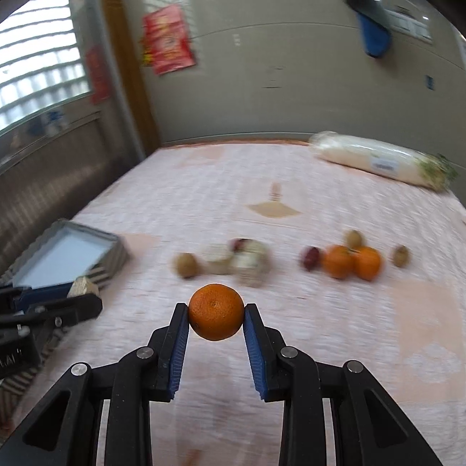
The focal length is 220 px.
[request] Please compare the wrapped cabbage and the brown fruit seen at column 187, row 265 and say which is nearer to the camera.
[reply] The brown fruit.
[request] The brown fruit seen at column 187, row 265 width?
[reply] 2.6 cm.
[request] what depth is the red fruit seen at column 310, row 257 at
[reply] 20.9 cm.
